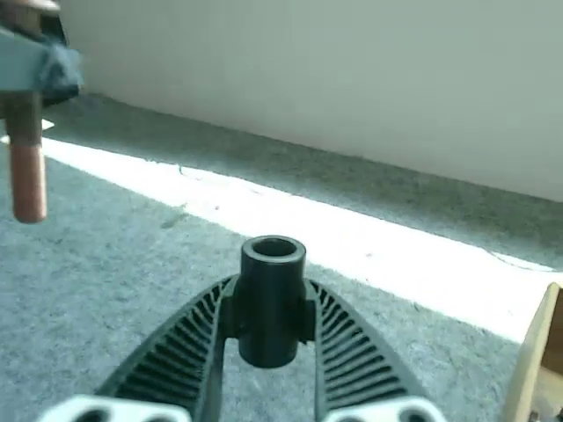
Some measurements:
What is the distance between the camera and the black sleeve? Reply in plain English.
Maybe 4 inches.

